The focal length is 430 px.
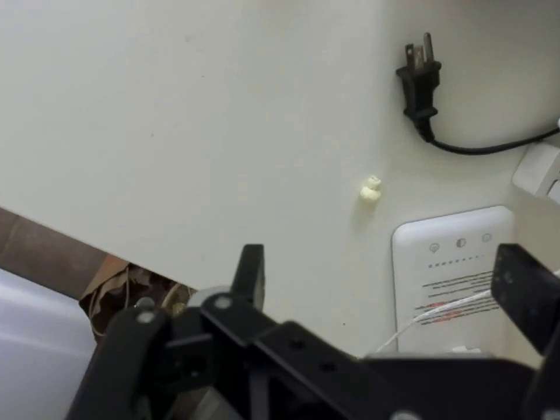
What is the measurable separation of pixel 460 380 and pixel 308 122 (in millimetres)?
254

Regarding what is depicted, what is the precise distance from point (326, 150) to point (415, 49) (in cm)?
9.4

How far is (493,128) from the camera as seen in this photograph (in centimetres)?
33.8

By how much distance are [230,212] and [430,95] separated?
174mm

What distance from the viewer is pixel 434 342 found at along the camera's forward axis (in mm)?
420

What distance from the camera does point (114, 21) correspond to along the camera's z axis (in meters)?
0.279

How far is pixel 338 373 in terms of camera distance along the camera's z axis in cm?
8.1

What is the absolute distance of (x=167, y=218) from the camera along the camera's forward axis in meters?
0.339

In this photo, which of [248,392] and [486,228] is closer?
[248,392]

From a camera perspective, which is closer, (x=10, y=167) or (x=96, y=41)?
(x=96, y=41)

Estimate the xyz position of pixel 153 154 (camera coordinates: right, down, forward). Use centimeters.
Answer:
(-9.2, -4.0, 31.7)

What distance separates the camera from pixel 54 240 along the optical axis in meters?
1.180

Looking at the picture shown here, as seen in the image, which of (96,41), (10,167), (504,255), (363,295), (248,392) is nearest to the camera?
(248,392)

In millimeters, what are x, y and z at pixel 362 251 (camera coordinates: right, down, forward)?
(73, 36, 372)

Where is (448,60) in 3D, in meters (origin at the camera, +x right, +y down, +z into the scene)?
(0.124, -0.111, 0.312)

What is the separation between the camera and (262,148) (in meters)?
0.324

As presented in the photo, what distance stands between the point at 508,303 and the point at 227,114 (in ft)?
0.743

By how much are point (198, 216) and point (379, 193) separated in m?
0.146

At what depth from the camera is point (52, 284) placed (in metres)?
1.227

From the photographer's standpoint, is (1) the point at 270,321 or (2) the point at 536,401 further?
(1) the point at 270,321

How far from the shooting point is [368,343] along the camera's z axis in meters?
0.418

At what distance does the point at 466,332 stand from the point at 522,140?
19.5 centimetres

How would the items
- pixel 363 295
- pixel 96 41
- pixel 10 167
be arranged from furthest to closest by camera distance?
1. pixel 363 295
2. pixel 10 167
3. pixel 96 41
